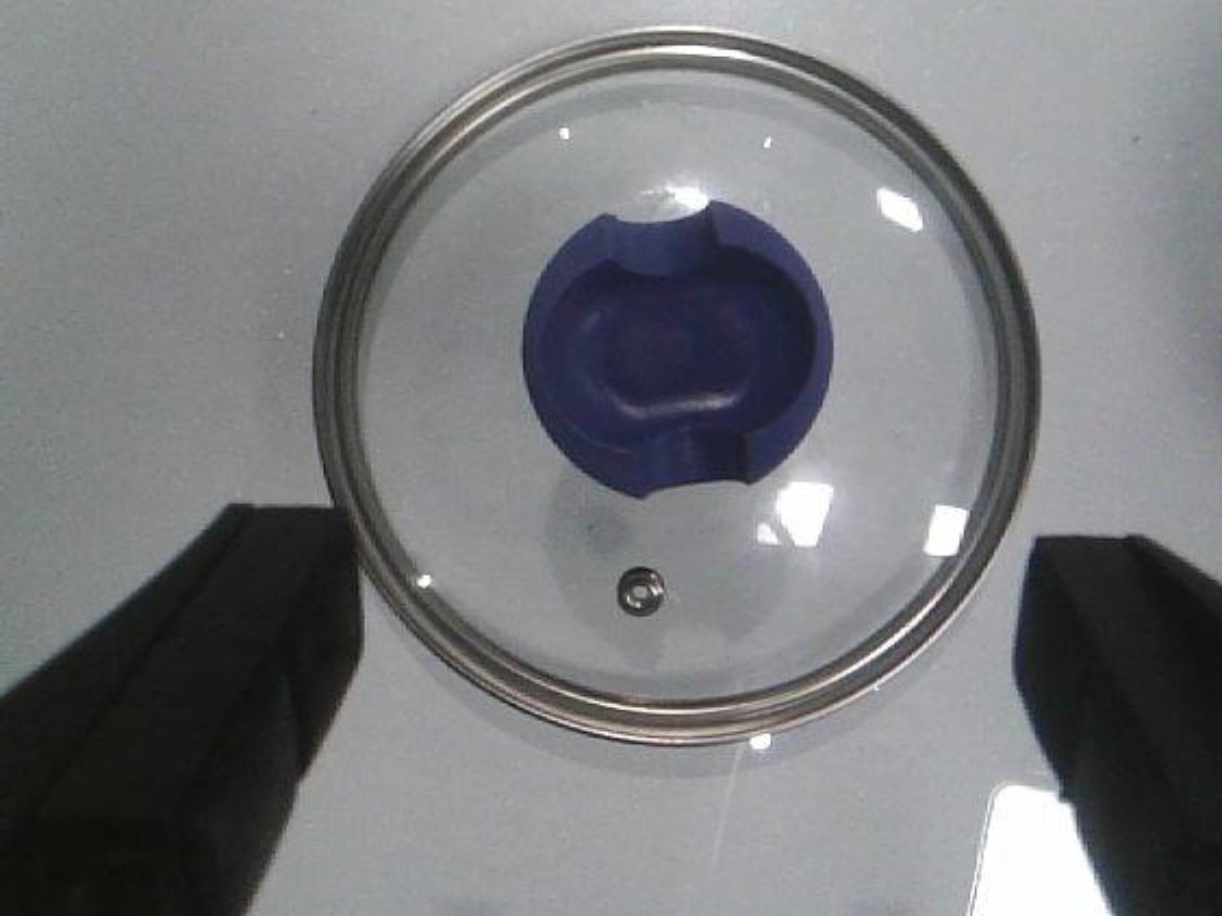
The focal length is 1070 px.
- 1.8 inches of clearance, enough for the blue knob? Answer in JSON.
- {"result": false}
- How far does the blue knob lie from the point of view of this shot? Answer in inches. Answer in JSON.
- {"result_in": 8.4}
